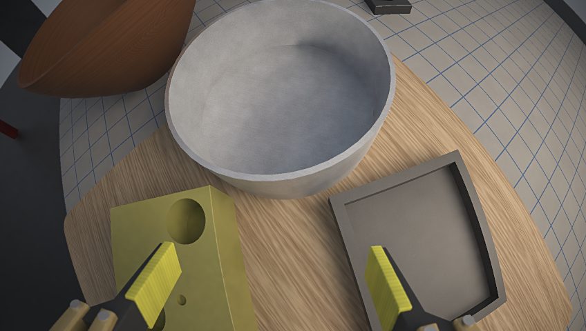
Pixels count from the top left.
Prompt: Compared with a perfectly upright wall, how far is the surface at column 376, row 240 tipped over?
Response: 90°

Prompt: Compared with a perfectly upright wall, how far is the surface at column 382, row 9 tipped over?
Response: 1°

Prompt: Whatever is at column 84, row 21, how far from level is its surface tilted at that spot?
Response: 64°

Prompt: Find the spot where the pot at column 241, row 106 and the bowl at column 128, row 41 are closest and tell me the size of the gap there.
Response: 2.8cm

